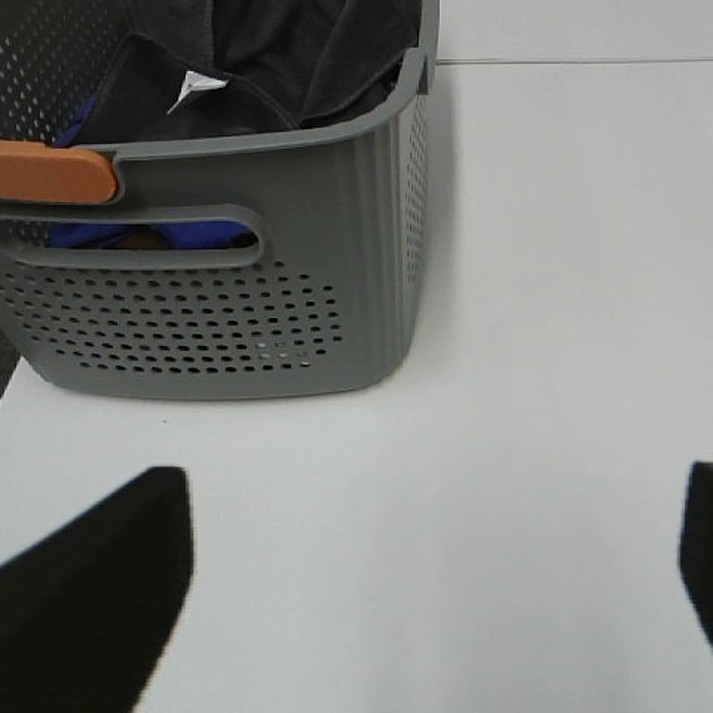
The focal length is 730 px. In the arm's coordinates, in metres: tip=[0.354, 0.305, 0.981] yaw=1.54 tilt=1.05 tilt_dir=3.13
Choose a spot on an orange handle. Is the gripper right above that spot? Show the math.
Orange handle: pixel (39, 170)
Where the gripper would land: below the picture
Gap right in the picture ~ -0.157 m
Gap up in the picture ~ 0.179 m
Picture right, in the arm's axes = (cos(yaw), sin(yaw)) = (cos(1.54), sin(1.54)) = (0.031, 1.000)
Picture up, in the arm's axes = (-sin(yaw), cos(yaw)) = (-1.000, 0.031)
Move = gap right * picture right + gap up * picture up = -0.157 * (0.031, 1.000) + 0.179 * (-1.000, 0.031) = (-0.184, -0.151) m
Target = tip + move = (0.354, 0.305) + (-0.184, -0.151) = (0.170, 0.154) m
Length of the move = sqrt((-0.184)**2 + (-0.151)**2) = 0.238 m
Lined up (within 0.02 m)? 0.238 >= 0.02, so no
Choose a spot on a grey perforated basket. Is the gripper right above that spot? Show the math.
Grey perforated basket: pixel (219, 318)
Where the gripper would land: below the picture
Gap right in the picture ~ -0.113 m
Gap up in the picture ~ 0.189 m
Picture right, in the arm's axes = (cos(yaw), sin(yaw)) = (cos(1.54), sin(1.54)) = (0.031, 1.000)
Picture up, in the arm's axes = (-sin(yaw), cos(yaw)) = (-1.000, 0.031)
Move = gap right * picture right + gap up * picture up = -0.113 * (0.031, 1.000) + 0.189 * (-1.000, 0.031) = (-0.193, -0.107) m
Target = tip + move = (0.354, 0.305) + (-0.193, -0.107) = (0.161, 0.198) m
Length of the move = sqrt((-0.193)**2 + (-0.107)**2) = 0.221 m
Lined up (within 0.02 m)? 0.221 >= 0.02, so no
